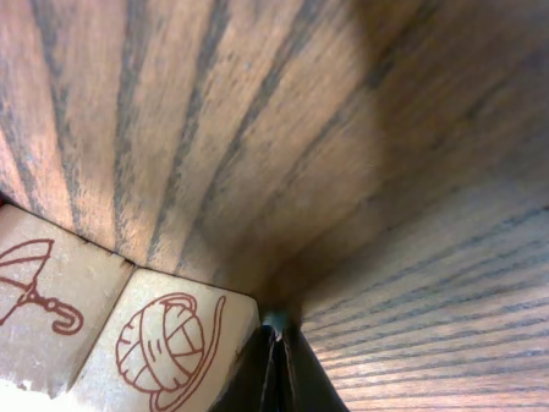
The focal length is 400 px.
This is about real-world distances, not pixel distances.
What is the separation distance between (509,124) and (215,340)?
0.07 m

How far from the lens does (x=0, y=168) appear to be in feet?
0.23

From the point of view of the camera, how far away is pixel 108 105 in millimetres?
49

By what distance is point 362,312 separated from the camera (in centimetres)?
7.6

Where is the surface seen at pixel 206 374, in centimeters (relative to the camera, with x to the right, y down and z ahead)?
(-1.4, 3.3, 7.9)

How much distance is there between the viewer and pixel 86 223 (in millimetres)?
79

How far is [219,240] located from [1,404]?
1.99 inches

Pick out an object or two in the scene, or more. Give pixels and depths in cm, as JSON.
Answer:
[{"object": "umbrella-print block", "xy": [17, 295], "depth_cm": 7.6}]

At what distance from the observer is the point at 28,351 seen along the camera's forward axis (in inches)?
2.90

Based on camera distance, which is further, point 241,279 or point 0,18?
point 241,279

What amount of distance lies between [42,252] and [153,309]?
0.083ft

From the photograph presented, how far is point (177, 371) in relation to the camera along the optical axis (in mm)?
79

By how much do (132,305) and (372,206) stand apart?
0.06 m

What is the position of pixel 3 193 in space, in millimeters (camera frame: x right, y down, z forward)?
(-55, -2, 80)

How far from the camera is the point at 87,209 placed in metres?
0.07

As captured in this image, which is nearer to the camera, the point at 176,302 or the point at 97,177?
the point at 97,177

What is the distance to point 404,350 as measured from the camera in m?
0.09

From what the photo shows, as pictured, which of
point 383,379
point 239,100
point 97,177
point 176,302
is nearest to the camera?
point 239,100
